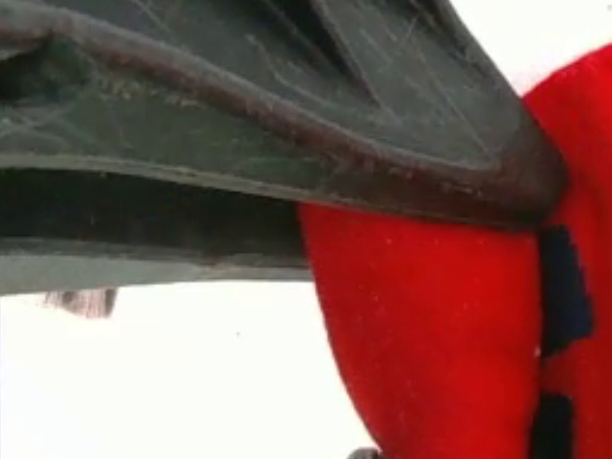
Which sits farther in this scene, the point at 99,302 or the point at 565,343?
the point at 99,302

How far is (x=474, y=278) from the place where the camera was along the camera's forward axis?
0.13 m

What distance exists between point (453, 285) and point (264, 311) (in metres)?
0.09

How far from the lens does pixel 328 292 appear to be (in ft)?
0.44

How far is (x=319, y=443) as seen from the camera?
190mm

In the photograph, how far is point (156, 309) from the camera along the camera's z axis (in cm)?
24.7

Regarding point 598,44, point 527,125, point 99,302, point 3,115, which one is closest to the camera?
point 3,115

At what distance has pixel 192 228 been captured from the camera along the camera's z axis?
0.12 metres

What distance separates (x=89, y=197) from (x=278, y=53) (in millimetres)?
27

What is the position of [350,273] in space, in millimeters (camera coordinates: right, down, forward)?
(6, 6, 130)

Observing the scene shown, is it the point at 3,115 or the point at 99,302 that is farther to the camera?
the point at 99,302

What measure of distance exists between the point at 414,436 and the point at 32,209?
5.0 centimetres

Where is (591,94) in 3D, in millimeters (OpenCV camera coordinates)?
(39, -19, 141)

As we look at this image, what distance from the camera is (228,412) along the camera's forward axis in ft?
0.70

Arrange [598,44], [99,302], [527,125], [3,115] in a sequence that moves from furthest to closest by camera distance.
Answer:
[99,302]
[598,44]
[527,125]
[3,115]

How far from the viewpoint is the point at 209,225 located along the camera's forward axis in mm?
125

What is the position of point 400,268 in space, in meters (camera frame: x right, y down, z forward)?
(0.012, 0.005, 0.128)

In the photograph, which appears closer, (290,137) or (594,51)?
(290,137)

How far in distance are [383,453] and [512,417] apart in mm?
17

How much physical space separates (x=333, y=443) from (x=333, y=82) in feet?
0.31

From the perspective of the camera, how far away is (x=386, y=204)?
0.388 ft

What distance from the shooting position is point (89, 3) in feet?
0.31
